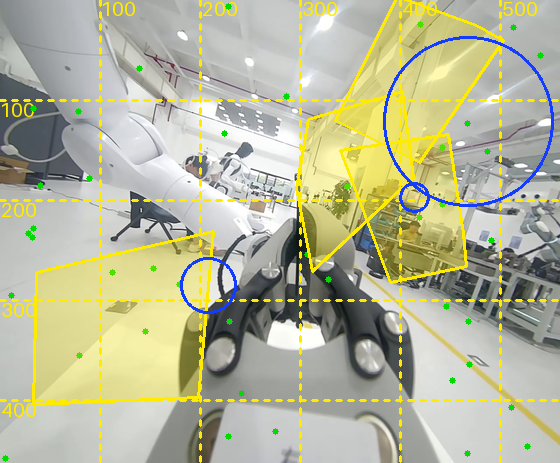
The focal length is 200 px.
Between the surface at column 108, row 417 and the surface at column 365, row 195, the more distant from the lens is the surface at column 365, row 195.
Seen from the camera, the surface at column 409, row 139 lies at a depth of 16.0 ft.
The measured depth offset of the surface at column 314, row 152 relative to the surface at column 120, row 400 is 23.2 ft.
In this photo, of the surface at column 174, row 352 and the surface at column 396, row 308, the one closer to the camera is the surface at column 174, row 352.
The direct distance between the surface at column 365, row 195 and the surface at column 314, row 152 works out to 10.3 ft.
